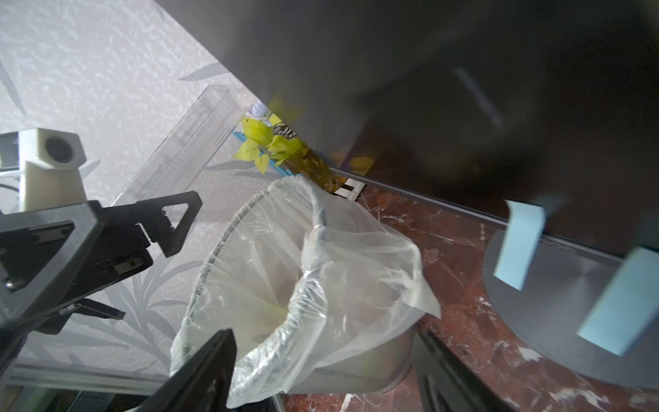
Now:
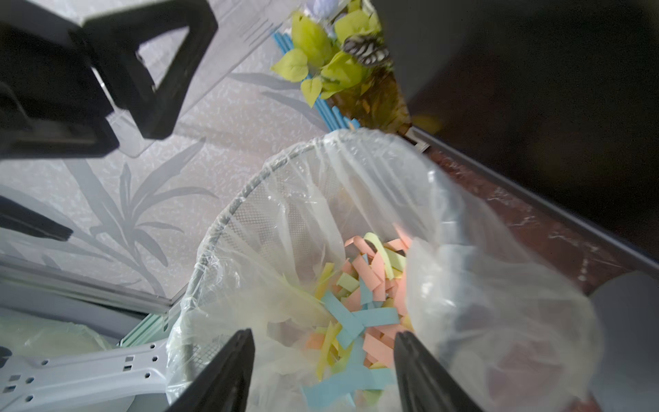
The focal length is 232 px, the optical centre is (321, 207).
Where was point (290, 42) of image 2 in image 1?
[244, 136]
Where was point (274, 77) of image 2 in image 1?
[241, 161]
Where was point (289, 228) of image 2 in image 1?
[257, 260]
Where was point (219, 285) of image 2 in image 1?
[207, 306]
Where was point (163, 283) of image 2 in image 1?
hidden
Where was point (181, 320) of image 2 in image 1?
[178, 332]
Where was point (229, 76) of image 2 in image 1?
[207, 169]
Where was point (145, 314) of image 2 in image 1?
hidden
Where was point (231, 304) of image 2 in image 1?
[216, 319]
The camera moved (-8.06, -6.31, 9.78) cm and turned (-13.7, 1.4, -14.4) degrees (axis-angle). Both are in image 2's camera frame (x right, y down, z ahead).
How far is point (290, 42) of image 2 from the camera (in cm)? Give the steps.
Match in image 1: (244, 136)
Lens distortion: small, but non-square pixels can throw off triangulation
Estimated depth: about 38.5 cm
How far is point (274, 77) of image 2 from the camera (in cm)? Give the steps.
Match in image 1: (241, 161)
Lens distortion: small, but non-square pixels can throw off triangulation
Estimated depth: about 48.7 cm
